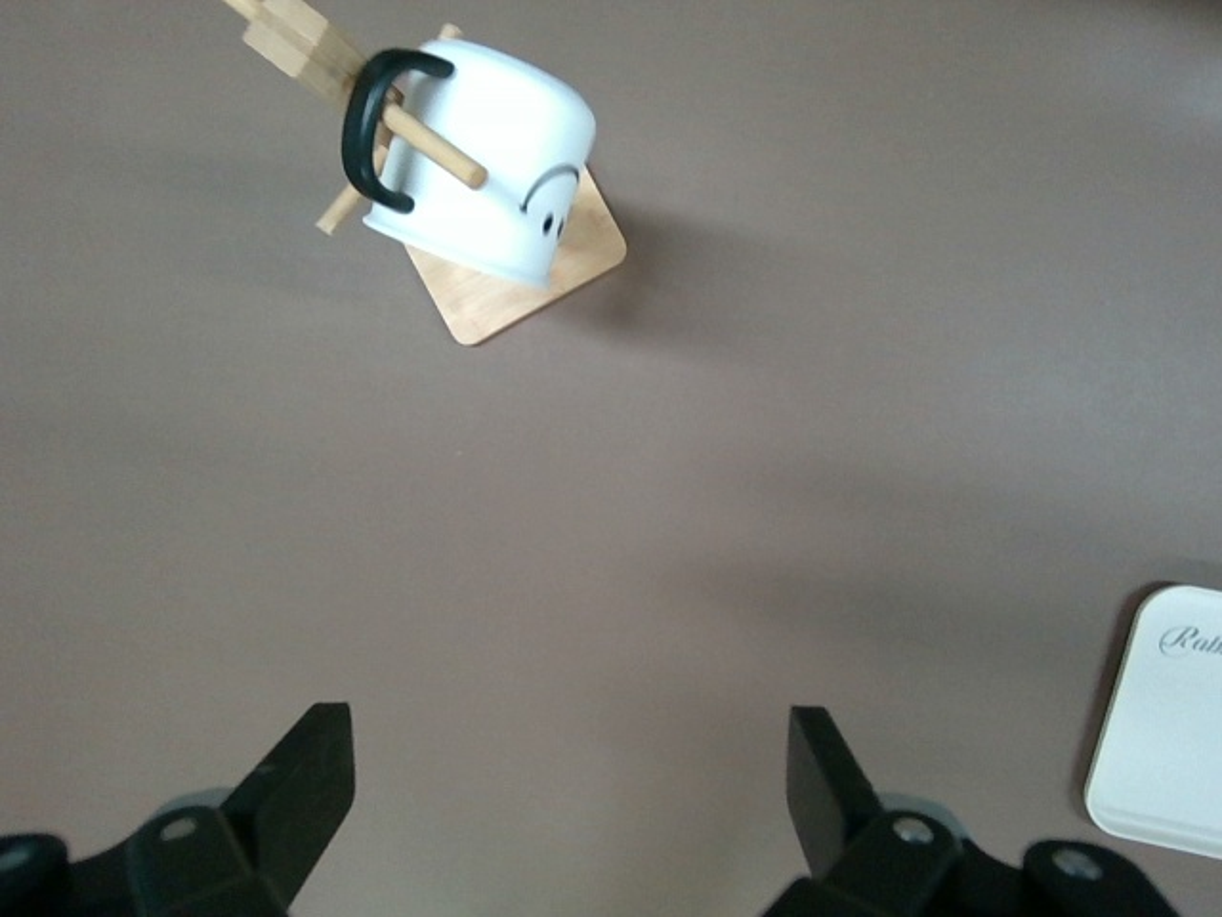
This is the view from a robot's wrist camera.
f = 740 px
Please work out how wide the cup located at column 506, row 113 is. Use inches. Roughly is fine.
4 in

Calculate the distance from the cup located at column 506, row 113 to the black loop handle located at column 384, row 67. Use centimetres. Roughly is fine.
5 cm

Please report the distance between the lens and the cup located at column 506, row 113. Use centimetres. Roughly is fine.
31 cm

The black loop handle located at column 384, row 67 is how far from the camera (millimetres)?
288 mm

